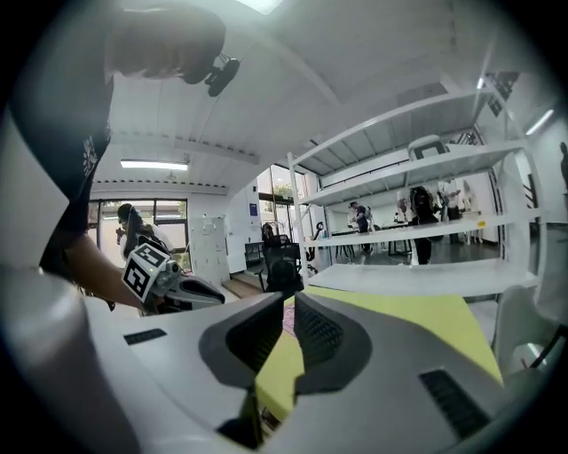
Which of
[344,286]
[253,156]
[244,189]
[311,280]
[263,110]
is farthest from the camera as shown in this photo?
[244,189]

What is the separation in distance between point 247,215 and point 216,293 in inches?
185.08

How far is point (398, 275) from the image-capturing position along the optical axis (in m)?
0.952

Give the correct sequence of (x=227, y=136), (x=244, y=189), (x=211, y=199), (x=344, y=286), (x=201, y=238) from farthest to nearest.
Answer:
1. (x=244, y=189)
2. (x=211, y=199)
3. (x=201, y=238)
4. (x=227, y=136)
5. (x=344, y=286)

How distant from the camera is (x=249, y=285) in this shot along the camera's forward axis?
282.7 centimetres

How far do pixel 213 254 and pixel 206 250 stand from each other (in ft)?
0.705

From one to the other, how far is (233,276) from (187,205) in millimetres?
2512

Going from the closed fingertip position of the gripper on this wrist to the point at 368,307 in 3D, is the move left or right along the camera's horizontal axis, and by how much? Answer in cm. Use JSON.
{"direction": "right", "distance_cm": 35.2}

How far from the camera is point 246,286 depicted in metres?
2.815

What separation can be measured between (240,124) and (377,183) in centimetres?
209.0

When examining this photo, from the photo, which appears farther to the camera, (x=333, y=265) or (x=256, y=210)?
(x=256, y=210)

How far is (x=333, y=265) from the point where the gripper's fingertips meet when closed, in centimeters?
170.5

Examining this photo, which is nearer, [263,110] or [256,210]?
[263,110]

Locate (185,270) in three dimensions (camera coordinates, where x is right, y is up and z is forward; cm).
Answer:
(-297.1, -124.5, 332.8)

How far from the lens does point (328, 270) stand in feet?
4.778

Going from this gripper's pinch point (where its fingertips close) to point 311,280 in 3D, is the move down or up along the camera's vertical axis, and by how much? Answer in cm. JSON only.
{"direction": "down", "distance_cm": 46.0}

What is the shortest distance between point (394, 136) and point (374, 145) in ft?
0.682

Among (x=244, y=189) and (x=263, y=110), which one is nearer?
(x=263, y=110)

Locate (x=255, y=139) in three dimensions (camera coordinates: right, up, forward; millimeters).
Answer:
(-576, 1626, 2172)

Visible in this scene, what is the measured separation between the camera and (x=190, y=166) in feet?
8.241

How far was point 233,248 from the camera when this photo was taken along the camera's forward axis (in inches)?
147.37

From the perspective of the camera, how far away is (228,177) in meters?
3.489

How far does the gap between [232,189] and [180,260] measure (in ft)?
8.815

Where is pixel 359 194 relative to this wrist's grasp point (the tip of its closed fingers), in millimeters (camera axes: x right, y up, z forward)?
(776, 403, 1177)

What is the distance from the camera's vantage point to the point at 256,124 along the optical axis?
5.917 feet

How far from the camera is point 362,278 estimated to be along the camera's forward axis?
1.078m

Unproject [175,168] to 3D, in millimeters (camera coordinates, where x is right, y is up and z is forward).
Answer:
(-2006, 1084, 1892)
